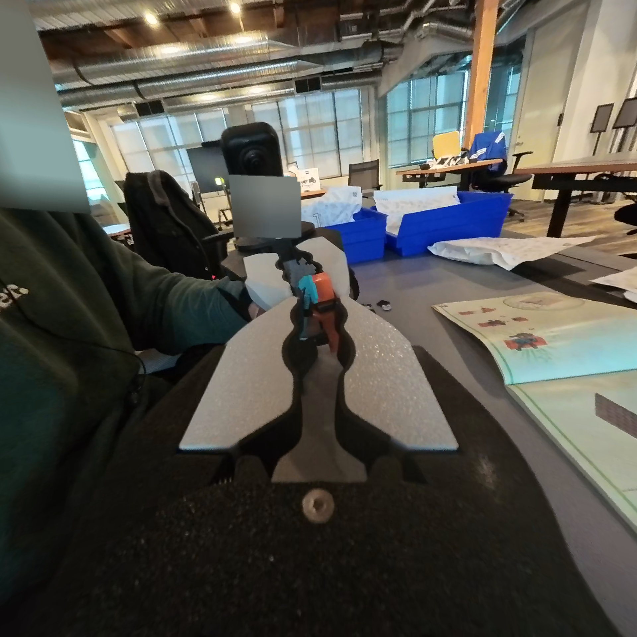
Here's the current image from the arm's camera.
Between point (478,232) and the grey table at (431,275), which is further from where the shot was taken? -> point (478,232)
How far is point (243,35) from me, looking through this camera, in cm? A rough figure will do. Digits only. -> 393
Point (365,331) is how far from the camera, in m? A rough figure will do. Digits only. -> 0.10
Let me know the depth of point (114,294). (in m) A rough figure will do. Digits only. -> 0.33
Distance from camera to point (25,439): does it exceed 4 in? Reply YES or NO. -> YES
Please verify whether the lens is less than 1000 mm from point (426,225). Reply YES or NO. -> YES
